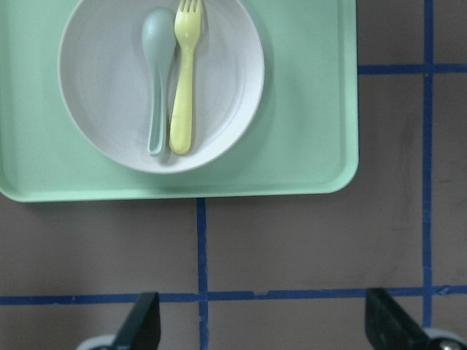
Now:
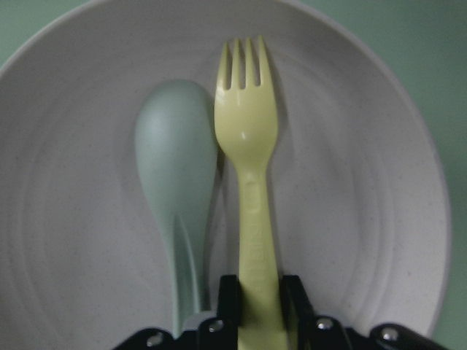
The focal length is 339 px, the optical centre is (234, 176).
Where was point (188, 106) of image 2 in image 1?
[165, 17]
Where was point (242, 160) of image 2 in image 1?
[186, 44]
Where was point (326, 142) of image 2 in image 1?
[225, 42]
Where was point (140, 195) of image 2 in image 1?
[141, 58]
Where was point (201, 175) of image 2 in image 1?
[167, 47]
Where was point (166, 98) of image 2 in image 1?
[156, 13]
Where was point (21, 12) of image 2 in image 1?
out of view
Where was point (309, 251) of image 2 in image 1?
[213, 91]
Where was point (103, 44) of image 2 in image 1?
out of view
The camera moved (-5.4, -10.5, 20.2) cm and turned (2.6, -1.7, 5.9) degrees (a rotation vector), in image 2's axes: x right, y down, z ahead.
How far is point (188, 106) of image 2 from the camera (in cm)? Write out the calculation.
In image 1: (165, 17)
Lens distortion: small
With the camera's turn undone = (165, 17) rotated by (-2.6, 1.7, -5.9) degrees = (162, 43)
Disparity in y = 43 - 106 = -63 px
Pixels from centre = 43 - 176 = -133 px
Depth = (focal length * move down - pixels from centre * move ahead) / disparity = (339 * (-10.5) - (-133) * 20.2) / (-63) = (-3559.5 - (-2686.6)) / (-63) = -872.9 / (-63) = 13.9 cm
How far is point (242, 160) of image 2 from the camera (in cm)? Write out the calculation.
In image 1: (186, 44)
Lens distortion: small
With the camera's turn undone = (186, 44) rotated by (-2.6, 1.7, -5.9) degrees = (185, 67)
Disparity in y = 67 - 160 = -93 px
Pixels from centre = 67 - 176 = -109 px
Depth = (focal length * move down - pixels from centre * move ahead) / disparity = (339 * (-10.5) - (-109) * 20.2) / (-93) = (-3559.5 - (-2201.8)) / (-93) = -1357.7 / (-93) = 14.6 cm
